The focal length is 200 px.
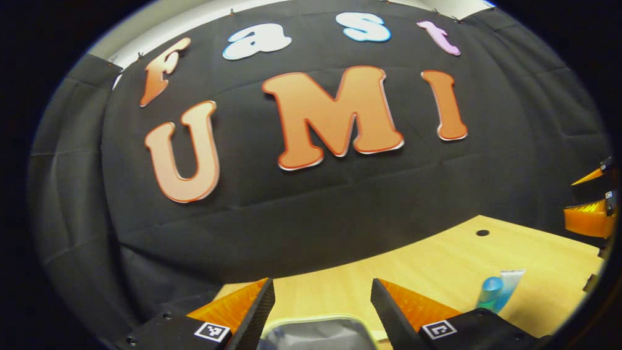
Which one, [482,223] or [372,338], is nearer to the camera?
[372,338]

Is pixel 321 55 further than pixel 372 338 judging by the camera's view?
Yes

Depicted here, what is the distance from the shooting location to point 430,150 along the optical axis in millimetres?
552

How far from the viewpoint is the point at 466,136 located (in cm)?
55.0

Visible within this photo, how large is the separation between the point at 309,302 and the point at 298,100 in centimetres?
63.2

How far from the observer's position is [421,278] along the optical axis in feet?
1.25

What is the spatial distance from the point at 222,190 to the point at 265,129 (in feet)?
0.77

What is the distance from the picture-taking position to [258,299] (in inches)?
3.82

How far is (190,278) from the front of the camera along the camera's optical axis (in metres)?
0.56

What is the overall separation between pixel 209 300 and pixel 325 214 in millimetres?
632

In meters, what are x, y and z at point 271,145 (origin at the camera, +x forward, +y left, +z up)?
(0.526, 0.108, 0.092)

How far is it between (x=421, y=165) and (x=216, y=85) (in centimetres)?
70.0

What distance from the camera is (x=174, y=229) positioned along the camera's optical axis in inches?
21.10

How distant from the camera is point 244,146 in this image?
521 millimetres

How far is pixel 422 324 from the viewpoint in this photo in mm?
57

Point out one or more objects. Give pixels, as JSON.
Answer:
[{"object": "bottle", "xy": [490, 291]}]

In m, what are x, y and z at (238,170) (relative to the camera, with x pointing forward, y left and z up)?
(0.528, 0.205, 0.019)

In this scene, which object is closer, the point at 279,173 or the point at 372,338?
the point at 372,338
